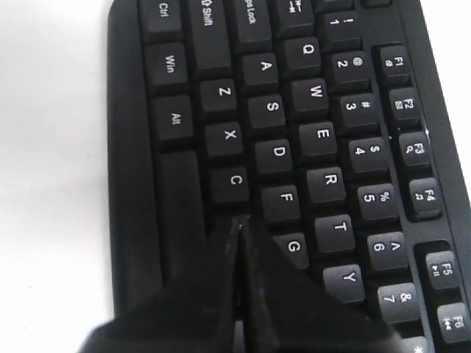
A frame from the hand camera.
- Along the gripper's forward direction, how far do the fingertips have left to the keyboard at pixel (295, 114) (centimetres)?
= 4.6
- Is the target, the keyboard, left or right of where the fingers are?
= right
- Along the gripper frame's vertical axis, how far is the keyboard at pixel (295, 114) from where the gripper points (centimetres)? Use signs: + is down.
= -4.0
